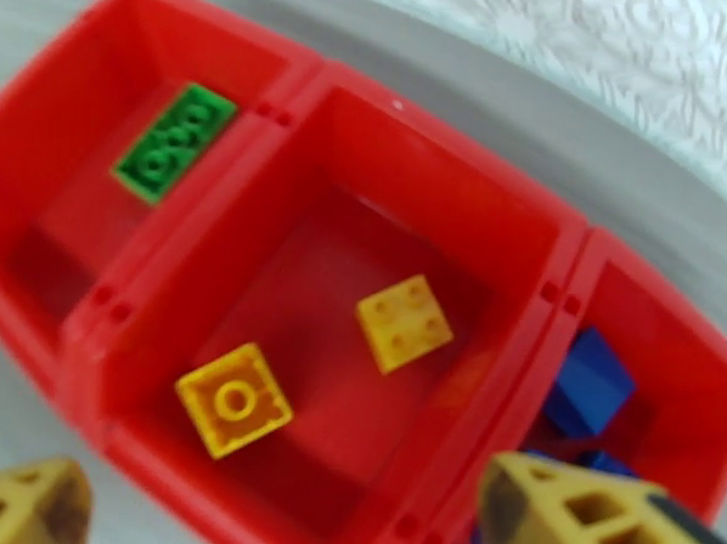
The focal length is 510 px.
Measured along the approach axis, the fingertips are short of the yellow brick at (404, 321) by 113 mm.
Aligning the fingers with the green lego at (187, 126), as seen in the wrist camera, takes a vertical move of 21 mm up.
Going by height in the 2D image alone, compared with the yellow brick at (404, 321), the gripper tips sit lower.
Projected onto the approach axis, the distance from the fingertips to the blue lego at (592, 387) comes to 73 mm.
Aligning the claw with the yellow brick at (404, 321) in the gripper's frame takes 46 mm to the right and 41 mm down.
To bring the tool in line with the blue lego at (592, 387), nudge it right.
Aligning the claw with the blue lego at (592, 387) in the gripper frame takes 127 mm to the right and 54 mm down.
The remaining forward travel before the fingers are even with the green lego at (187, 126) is 189 mm.
